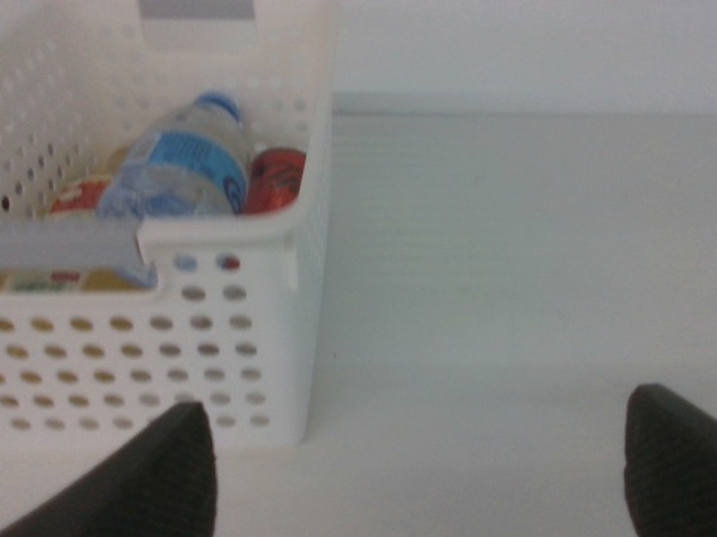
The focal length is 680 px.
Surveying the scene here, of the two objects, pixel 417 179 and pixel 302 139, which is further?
pixel 417 179

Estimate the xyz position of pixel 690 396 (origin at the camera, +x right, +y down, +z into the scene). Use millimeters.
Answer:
(177, 68, 352)

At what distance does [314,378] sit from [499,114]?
0.372 meters

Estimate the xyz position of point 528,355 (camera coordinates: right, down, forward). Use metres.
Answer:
(0.097, 0.050, 0.383)

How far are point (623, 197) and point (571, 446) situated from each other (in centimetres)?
26.4

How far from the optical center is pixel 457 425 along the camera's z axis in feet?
1.124

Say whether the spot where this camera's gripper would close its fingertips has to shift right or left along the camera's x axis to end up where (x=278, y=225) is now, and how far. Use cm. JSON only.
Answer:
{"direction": "left", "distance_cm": 4.0}

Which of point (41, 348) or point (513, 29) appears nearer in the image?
point (41, 348)

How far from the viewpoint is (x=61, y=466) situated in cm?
32.9

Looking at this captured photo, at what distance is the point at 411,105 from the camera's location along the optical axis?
638 millimetres

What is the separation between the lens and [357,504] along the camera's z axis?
1.010 feet

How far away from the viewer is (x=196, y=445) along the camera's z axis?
4.32 inches

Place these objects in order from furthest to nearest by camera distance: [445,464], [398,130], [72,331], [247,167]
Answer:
[398,130] > [247,167] > [445,464] > [72,331]

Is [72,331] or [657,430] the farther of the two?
[72,331]

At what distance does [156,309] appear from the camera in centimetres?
26.7

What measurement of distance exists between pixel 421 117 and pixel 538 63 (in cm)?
11.9

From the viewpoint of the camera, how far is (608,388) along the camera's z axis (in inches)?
14.16

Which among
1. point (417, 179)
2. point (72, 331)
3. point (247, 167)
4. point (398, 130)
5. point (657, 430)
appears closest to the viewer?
point (657, 430)

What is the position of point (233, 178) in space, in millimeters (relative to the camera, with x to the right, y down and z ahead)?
(-68, -49, 376)

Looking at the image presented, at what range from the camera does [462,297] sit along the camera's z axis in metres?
0.428

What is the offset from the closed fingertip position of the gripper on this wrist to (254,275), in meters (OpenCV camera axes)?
(-0.051, -0.028, 0.136)

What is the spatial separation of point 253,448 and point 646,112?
1.638 ft

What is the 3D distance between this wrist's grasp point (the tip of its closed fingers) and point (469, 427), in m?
0.233

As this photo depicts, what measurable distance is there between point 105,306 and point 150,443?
0.182 metres

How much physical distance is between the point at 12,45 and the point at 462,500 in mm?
348

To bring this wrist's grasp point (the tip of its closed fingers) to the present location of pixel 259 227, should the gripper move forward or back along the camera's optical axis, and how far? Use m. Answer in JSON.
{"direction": "forward", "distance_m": 0.122}

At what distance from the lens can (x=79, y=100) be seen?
47.4 centimetres
